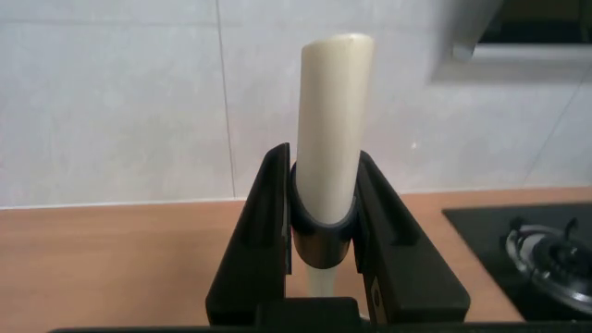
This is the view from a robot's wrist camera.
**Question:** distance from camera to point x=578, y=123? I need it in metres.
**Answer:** 0.701 metres.

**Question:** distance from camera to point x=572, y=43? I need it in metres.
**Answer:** 0.511 metres.

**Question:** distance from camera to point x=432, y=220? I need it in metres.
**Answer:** 0.682 metres.

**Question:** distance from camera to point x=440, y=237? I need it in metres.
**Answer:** 0.640 metres.

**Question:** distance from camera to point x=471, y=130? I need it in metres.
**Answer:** 0.679 metres.

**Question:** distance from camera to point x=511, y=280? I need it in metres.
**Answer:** 0.558 metres.

